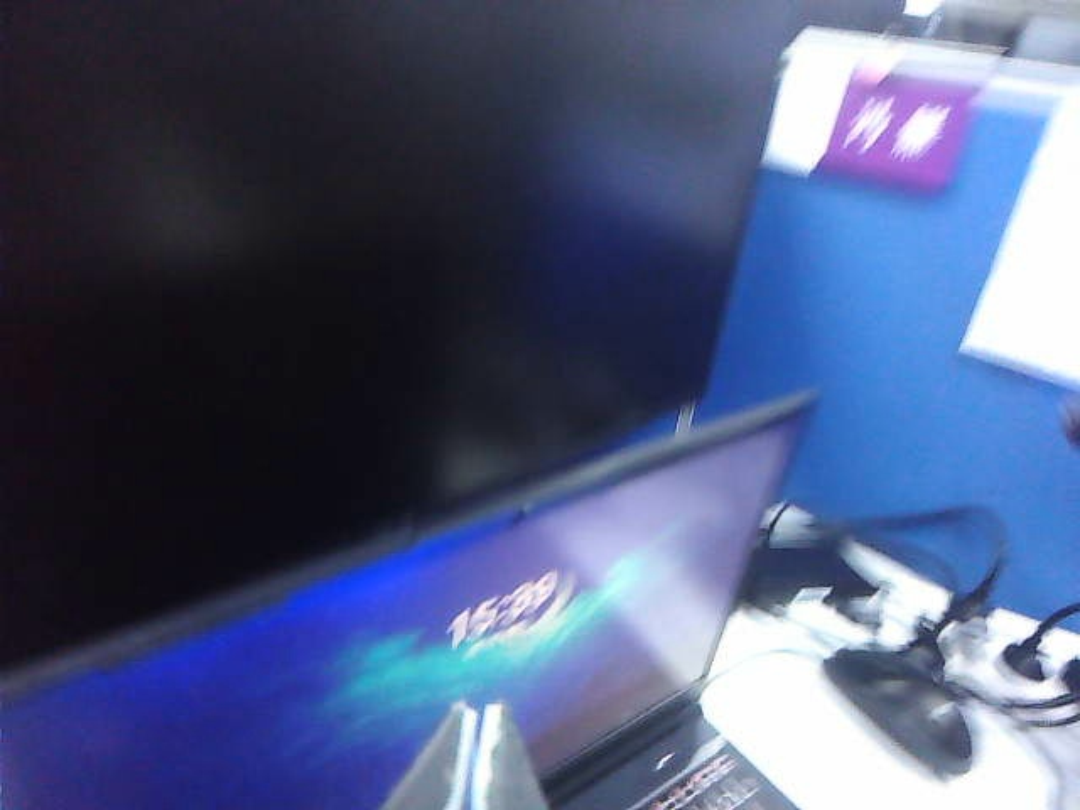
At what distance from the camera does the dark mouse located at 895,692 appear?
516 mm, roughly.

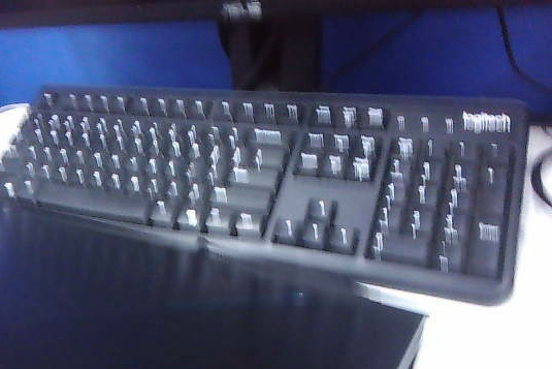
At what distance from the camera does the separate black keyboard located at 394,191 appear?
312 mm, roughly.

